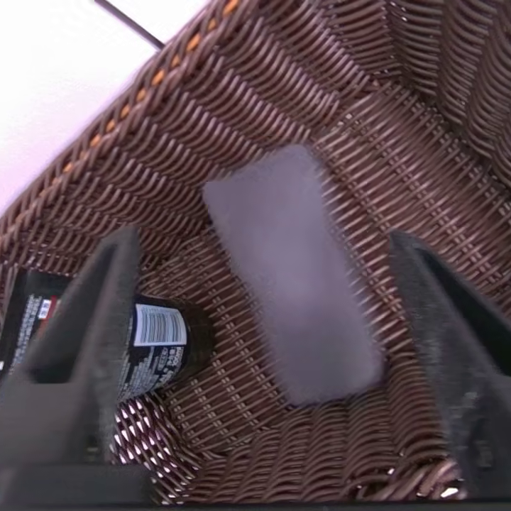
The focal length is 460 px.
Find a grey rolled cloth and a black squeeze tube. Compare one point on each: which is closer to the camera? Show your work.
Grey rolled cloth: at (294, 276), depth ≈ 25.7 cm
Black squeeze tube: at (156, 341), depth ≈ 23.0 cm
Compare the depths: 23.0 < 25.7
Closer to the camera: black squeeze tube
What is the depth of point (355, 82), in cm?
23.5
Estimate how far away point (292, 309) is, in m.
0.257
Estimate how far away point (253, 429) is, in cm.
26.6
